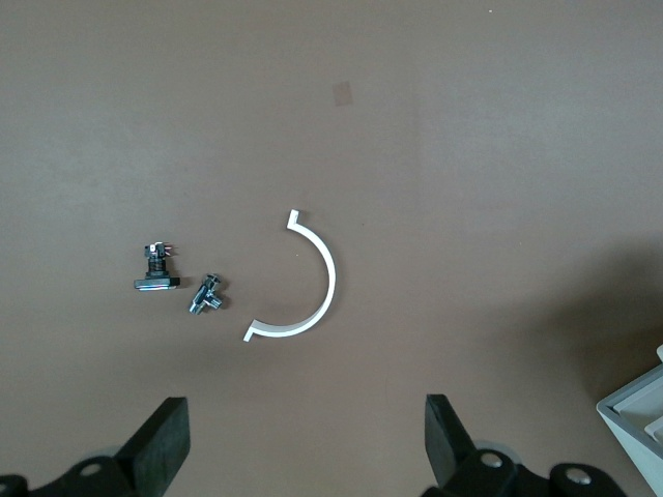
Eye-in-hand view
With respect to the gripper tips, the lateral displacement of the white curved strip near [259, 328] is 10 cm to the left.
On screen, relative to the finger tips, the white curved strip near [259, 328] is higher.
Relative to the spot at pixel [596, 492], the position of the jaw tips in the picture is higher.
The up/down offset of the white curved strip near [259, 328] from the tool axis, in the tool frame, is 8 cm down.
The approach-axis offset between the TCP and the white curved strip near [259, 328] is 39 cm.
